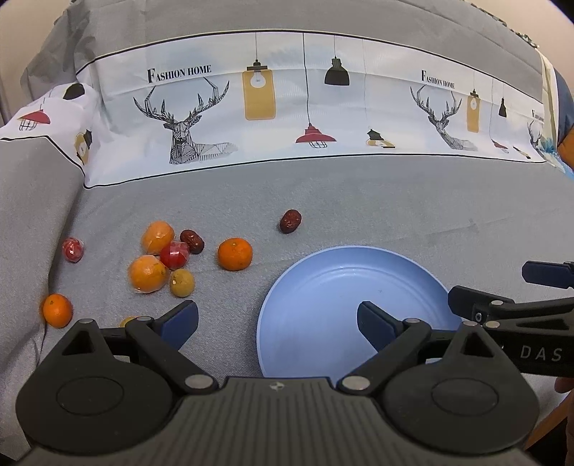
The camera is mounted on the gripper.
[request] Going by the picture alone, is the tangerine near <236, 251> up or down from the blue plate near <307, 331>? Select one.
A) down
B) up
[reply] B
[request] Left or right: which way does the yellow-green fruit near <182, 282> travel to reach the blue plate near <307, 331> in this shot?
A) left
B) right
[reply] B
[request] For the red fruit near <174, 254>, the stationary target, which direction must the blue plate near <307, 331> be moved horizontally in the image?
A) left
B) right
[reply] A
